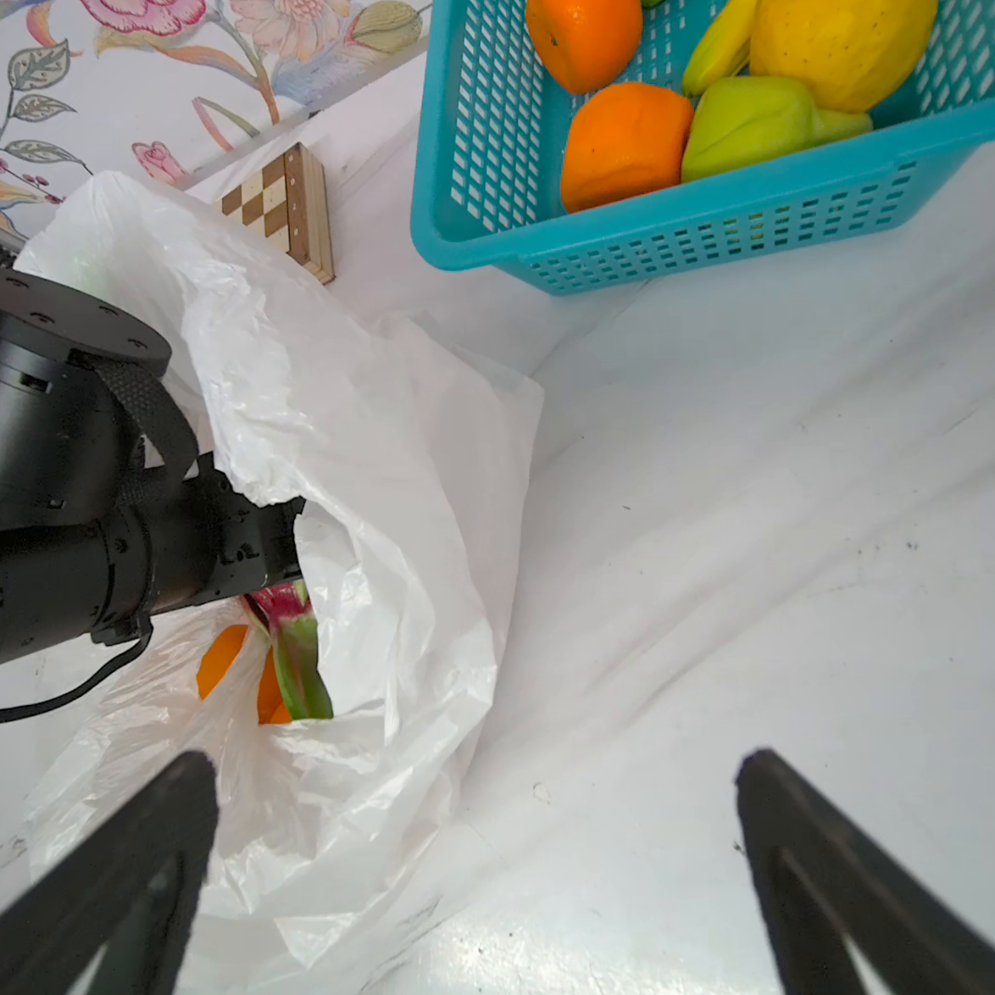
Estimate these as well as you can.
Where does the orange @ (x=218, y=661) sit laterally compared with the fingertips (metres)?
From here, 0.147m to the left.
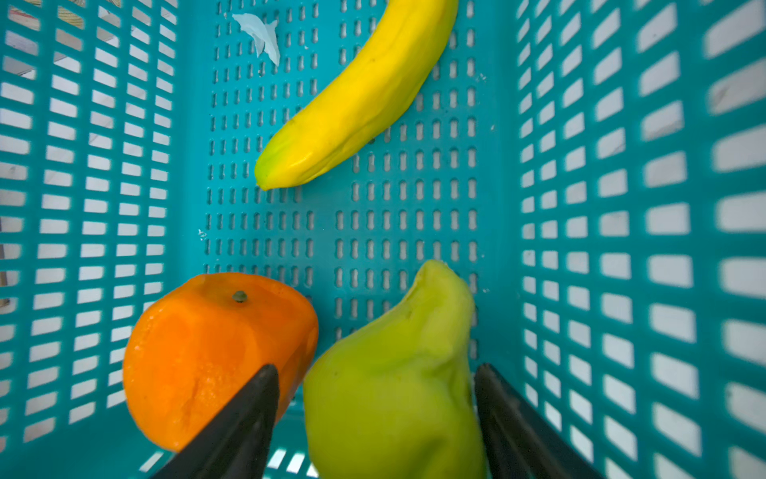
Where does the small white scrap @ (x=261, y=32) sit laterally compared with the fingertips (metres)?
From here, 0.066m to the left.
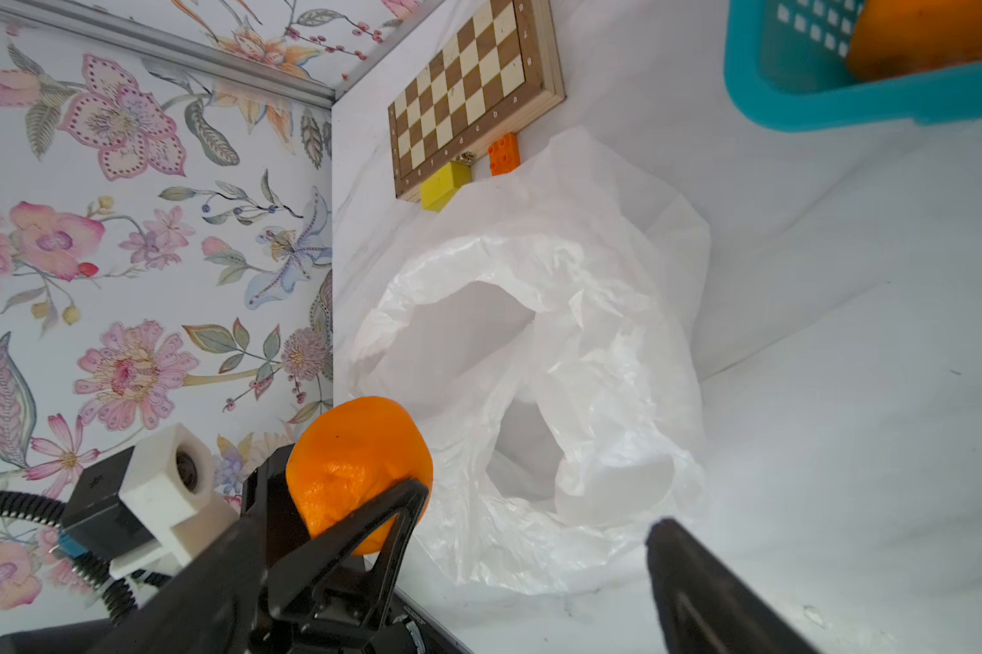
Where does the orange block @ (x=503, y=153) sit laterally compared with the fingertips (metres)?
From here, 0.061m to the right.
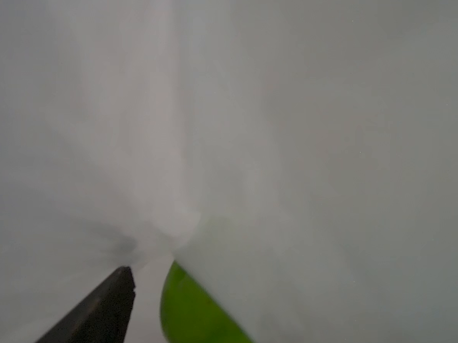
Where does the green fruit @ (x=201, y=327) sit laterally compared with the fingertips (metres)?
From here, 0.024m to the left.
